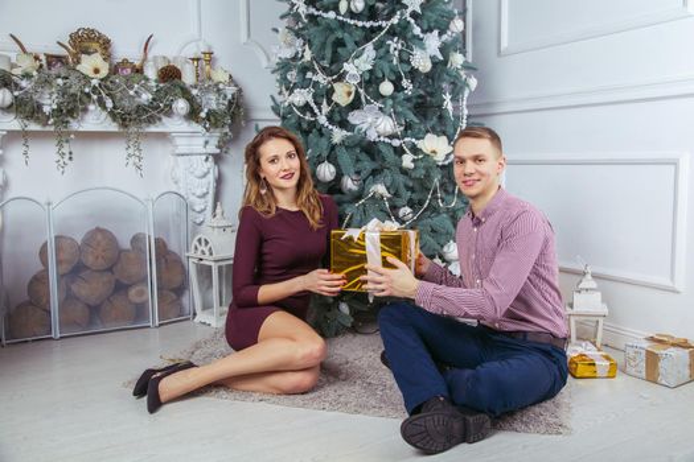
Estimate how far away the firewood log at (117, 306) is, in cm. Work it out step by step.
Edge pixels: (99, 309), (136, 309)
Physical size ≈ 17.9 cm
Size in pixels = 136 - 99 = 37 px
Focal length ≈ 670 px
Depth = focal length * physical size / size in pixels = 670 * 17.9 / 37 = 324.1 cm
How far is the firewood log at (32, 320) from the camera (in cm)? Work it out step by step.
Edge pixels: (8, 320), (50, 320)
Physical size ≈ 19.2 cm
Size in pixels = 50 - 8 = 42 px
Depth = focal length * physical size / size in pixels = 670 * 19.2 / 42 = 306.3 cm
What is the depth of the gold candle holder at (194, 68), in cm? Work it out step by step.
Edge pixels: (193, 56), (197, 83)
Physical size ≈ 13.9 cm
Size in pixels = sqrt((197 - 193)^2 + (83 - 56)^2) = 27 px
Depth = focal length * physical size / size in pixels = 670 * 13.9 / 27 = 344.9 cm
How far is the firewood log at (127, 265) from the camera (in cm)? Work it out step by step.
Edge pixels: (129, 249), (129, 285)
Physical size ≈ 17.6 cm
Size in pixels = 285 - 249 = 36 px
Depth = focal length * physical size / size in pixels = 670 * 17.6 / 36 = 327.6 cm
